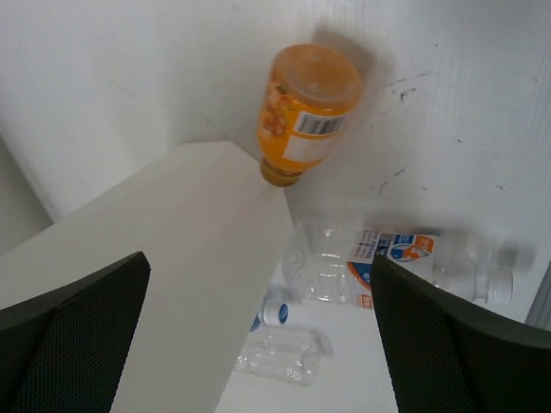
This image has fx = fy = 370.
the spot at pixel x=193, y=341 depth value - 0.247 meters
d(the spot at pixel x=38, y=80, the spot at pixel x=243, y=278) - 0.362 meters
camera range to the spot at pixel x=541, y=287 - 0.328 meters
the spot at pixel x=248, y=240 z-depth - 0.319 meters
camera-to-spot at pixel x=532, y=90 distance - 0.247 meters
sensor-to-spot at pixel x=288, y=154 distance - 0.271 meters
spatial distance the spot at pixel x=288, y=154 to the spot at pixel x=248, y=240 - 0.089 meters
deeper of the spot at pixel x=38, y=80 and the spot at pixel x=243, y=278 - the spot at pixel x=38, y=80
